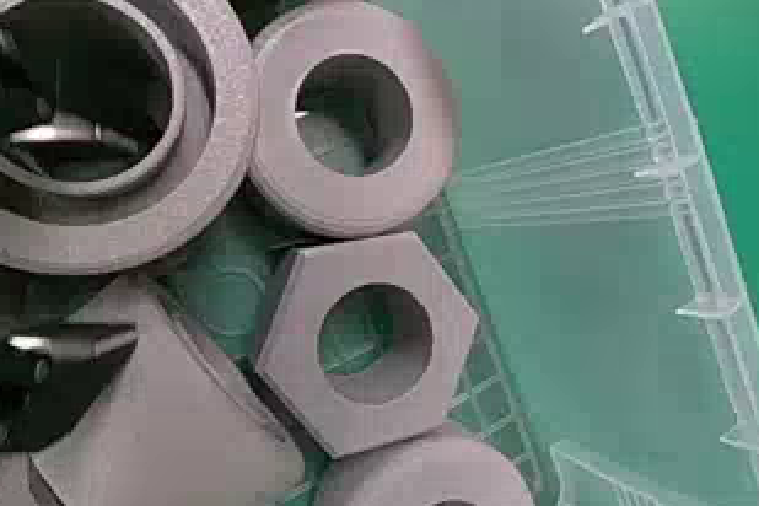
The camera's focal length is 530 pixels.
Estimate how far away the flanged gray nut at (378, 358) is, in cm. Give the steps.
Actual span: about 9.5 cm
Edges: (299, 252), (431, 429)
Span in pixels = sqrt((431 - 299)^2 + (429 - 252)^2) = 221 px
Distance from the camera = focal length * actual span / span in pixels = 530 * 9.5 / 221 = 22.8 cm
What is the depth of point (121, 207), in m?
0.150
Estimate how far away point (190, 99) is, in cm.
15.5
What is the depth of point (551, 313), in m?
0.239
